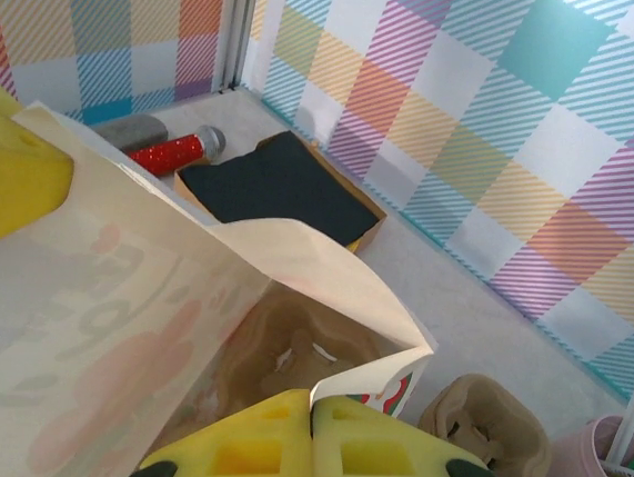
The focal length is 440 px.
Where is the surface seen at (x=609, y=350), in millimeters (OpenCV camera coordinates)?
(405, 156, 609)

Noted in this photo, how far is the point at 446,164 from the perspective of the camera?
0.65 meters

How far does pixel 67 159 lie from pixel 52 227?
22 millimetres

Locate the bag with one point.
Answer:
[120, 315]

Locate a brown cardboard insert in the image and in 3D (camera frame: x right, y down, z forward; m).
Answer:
(298, 343), at (-0.014, 0.074, 0.308)

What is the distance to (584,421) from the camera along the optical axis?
0.55 m

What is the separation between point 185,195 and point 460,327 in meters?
0.40

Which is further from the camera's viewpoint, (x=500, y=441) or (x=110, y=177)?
(x=500, y=441)

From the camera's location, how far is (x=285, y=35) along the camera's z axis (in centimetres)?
74.2

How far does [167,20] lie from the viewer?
0.69m

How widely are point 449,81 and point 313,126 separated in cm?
26.2

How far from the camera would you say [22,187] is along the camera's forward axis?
0.10 meters

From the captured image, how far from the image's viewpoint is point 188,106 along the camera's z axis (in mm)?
731

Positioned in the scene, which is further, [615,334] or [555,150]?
[615,334]

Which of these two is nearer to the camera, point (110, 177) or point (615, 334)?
point (110, 177)

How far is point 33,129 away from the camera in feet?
0.36

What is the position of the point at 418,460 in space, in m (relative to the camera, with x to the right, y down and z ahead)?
(0.015, 0.033, 0.064)

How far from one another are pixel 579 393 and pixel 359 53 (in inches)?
22.37

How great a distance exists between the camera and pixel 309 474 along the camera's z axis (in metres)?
0.06
